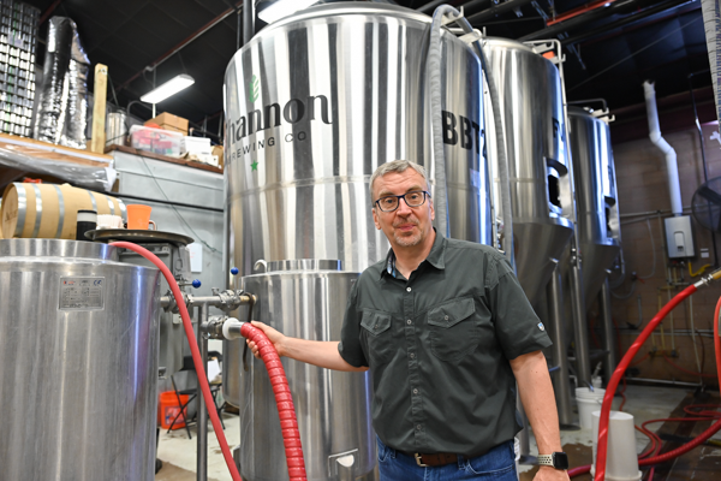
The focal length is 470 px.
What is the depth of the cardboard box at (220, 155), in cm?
685.0
